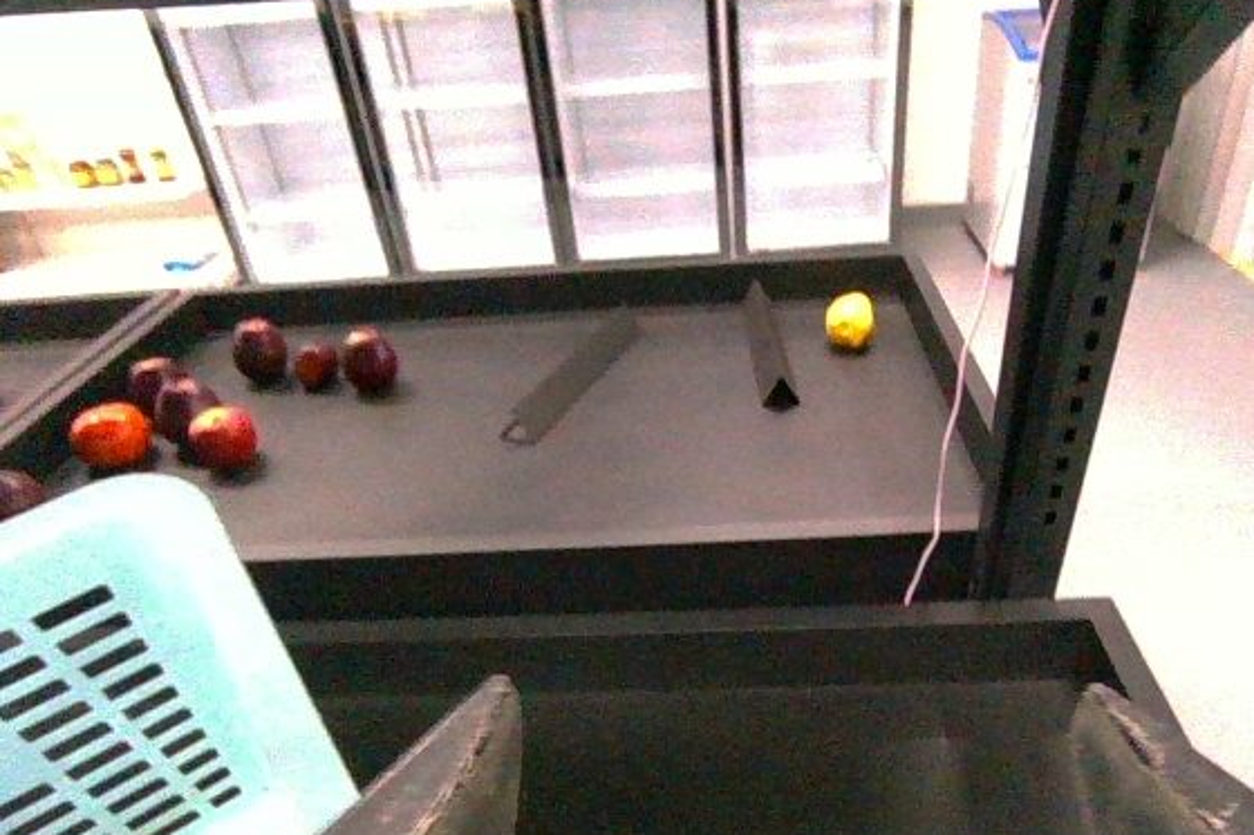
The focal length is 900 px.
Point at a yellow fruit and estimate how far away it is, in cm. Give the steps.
Position in the image: (849, 316)
Edges: (850, 292), (850, 352)
Size in pixels = 352 − 292 = 60 px
Physical size ≈ 8.8 cm
Distance from the camera = focal length × physical size / size in pixels = 900 × 8.8 / 60 = 132.0 cm
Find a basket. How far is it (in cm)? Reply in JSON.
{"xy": [124, 730], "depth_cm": 36.0}
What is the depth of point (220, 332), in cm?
140.7
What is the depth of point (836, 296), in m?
1.397
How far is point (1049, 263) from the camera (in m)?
0.609
